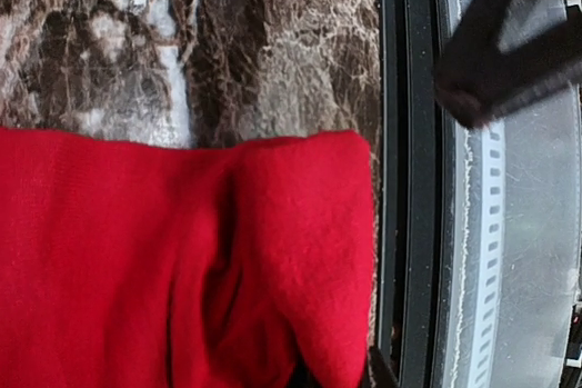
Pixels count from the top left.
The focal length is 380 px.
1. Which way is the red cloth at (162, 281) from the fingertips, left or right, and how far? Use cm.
3.9 centimeters to the left
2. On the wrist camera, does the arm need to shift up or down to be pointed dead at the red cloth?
up
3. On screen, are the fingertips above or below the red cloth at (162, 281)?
below
